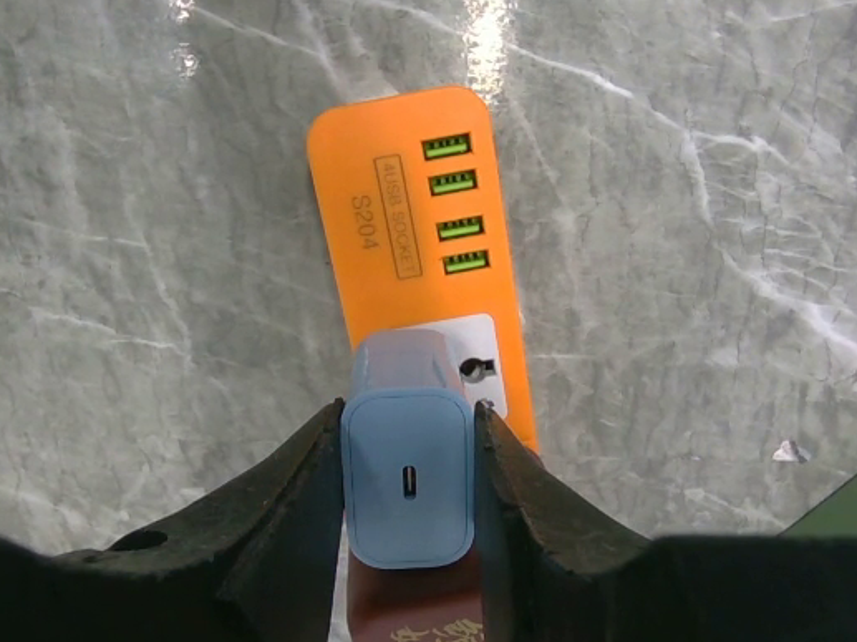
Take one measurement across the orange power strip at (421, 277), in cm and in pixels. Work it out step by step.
Physical span ~ 4.7 cm
Edge pixels: (338, 290), (511, 264)
Span in the image = sqrt((511 - 338)**2 + (290 - 264)**2) = 175 px
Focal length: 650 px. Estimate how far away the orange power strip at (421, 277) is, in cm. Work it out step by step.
Depth = focal length * physical span / span in the image = 650 * 4.7 / 175 = 17.5 cm
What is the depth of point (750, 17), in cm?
19.2
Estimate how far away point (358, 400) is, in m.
0.132
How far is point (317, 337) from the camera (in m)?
0.217
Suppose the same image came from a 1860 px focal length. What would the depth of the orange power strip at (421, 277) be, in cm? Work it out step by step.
Depth = focal length * physical span / span in the image = 1860 * 4.7 / 175 = 50.0 cm
